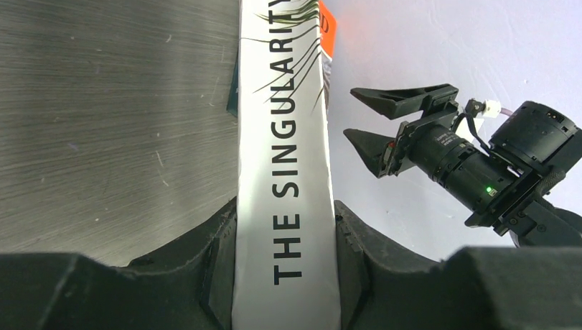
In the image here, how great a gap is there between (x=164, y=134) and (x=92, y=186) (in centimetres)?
9.3

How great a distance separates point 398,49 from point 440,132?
0.280 meters

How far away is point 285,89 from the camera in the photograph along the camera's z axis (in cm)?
12.6

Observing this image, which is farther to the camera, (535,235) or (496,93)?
(496,93)

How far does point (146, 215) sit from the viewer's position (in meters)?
0.302

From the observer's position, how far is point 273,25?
0.439ft

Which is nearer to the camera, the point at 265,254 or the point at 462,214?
the point at 265,254

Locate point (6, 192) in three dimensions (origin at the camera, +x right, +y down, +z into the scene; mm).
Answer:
(-195, 19, 210)

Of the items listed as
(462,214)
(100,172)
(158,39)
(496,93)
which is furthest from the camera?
(462,214)

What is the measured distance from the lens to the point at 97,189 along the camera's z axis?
26.3 cm

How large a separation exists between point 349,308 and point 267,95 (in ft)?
0.275

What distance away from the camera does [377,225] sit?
0.664 metres

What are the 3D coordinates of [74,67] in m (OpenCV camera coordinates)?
(-0.181, -0.081, 0.257)

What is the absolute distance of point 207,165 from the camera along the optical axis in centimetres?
38.2

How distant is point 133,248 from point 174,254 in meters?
0.241

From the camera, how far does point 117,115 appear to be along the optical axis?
0.938 feet

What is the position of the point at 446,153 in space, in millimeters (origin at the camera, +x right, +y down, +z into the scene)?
(172, -13, 342)

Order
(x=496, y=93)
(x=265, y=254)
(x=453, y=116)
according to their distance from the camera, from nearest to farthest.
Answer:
(x=265, y=254)
(x=453, y=116)
(x=496, y=93)

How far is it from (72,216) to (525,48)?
25.37 inches

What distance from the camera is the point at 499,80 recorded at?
51.6 centimetres

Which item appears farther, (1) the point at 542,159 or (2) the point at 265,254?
(1) the point at 542,159

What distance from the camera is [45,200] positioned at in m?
0.229

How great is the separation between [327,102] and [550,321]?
63.4 centimetres
